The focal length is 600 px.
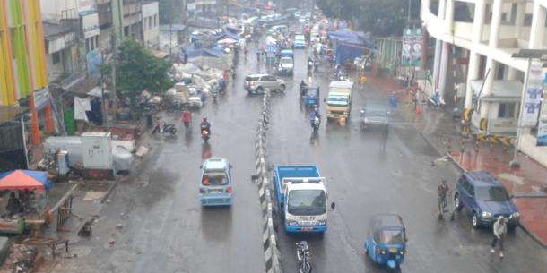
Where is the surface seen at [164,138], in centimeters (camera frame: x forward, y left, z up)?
(3339, 598, -10)

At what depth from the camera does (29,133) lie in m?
29.2

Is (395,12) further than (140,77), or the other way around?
(395,12)

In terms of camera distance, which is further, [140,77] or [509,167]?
[140,77]

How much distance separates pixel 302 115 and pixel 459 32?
1249cm

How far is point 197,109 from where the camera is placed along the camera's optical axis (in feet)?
135

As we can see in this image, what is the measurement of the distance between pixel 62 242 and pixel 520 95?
1027 inches

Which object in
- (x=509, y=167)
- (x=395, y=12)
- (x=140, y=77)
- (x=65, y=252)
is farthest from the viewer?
(x=395, y=12)

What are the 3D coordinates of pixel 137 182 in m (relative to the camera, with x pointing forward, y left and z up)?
(25.85, 5.77, -1.95)

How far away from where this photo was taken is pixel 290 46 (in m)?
78.9

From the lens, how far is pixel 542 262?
18.4 meters

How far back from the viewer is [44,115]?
3146 centimetres

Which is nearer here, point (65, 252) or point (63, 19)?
point (65, 252)

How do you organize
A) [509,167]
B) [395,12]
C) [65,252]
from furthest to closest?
[395,12]
[509,167]
[65,252]

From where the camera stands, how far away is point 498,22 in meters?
34.2

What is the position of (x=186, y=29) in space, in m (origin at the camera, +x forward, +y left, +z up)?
(75.34, 10.82, 13.22)

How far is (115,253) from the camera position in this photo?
18669mm

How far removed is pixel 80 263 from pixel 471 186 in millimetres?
13525

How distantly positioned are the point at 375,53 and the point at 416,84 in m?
13.3

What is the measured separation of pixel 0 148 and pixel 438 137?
22.8 m

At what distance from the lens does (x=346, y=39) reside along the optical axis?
65.3m

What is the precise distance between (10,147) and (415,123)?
23.9 metres

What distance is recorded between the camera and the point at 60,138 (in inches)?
1056
